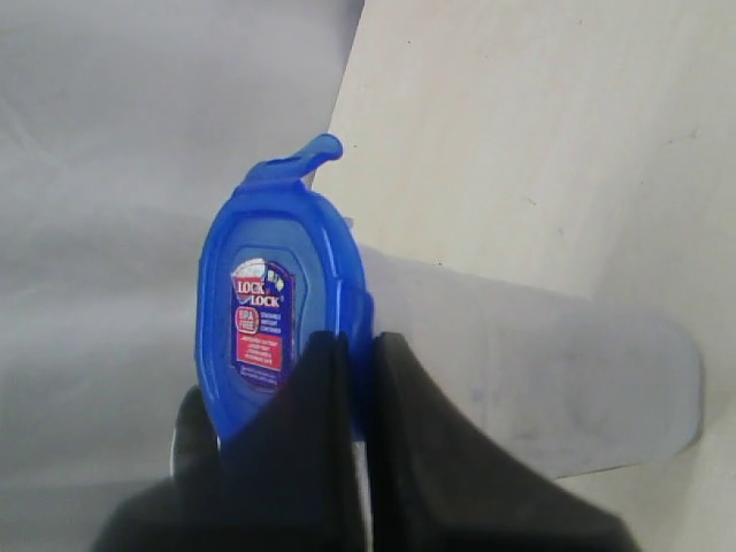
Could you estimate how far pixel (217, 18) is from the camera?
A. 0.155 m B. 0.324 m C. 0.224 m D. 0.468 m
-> D
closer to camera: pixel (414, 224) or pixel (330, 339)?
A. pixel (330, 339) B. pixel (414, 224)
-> A
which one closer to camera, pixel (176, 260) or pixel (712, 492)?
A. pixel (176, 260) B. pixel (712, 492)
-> B
